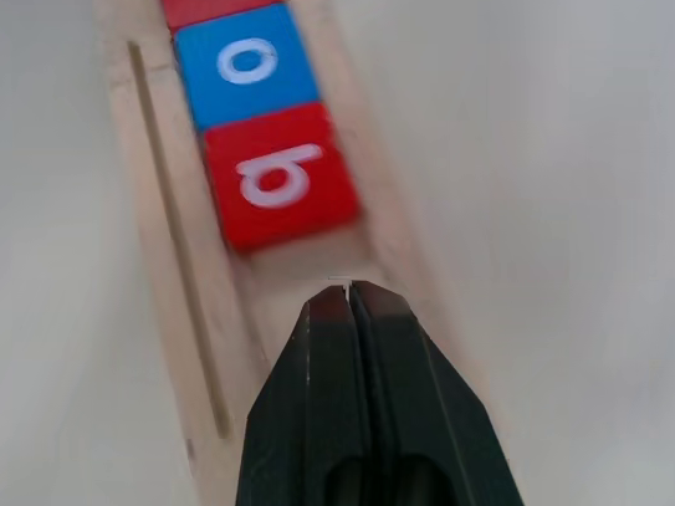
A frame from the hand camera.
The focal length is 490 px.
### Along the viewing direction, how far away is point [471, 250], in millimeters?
116 millimeters

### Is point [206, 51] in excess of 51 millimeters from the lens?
yes

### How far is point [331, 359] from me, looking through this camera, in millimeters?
69 millimeters

